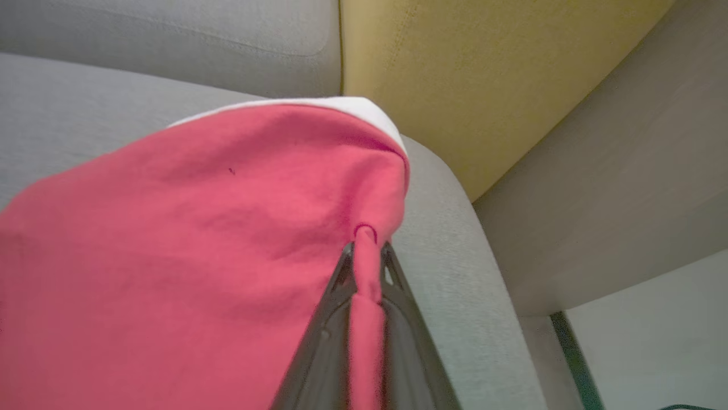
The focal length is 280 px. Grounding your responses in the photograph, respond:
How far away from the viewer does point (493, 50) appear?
0.303 metres

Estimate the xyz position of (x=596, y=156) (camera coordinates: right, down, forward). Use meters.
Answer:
(0.322, -0.099, 0.380)

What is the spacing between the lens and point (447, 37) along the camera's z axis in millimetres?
296

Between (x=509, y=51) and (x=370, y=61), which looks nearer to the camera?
(x=509, y=51)

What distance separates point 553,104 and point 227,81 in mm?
431

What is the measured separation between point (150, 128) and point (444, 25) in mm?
291

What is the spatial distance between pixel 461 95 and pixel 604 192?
0.238 meters

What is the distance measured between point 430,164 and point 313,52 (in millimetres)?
255

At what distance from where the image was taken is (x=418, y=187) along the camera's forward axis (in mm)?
269

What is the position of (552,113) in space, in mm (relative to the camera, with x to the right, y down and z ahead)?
(258, -156, 378)

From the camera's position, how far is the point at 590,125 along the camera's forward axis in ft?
1.269

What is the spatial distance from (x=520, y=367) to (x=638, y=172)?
0.315 meters

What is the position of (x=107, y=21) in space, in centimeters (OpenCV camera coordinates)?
(-30.0, -24.2, 30.8)

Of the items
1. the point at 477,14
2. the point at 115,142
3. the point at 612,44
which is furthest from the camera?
the point at 612,44

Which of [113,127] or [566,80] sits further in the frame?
[566,80]

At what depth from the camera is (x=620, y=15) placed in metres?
0.278

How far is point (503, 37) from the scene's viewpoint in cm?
29.3

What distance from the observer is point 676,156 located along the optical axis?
298mm

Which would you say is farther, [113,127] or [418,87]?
[418,87]

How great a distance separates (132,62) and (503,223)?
0.605m

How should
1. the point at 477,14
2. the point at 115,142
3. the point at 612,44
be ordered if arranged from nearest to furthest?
the point at 115,142 < the point at 477,14 < the point at 612,44

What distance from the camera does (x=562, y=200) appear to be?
423 millimetres

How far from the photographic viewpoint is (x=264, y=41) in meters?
0.368
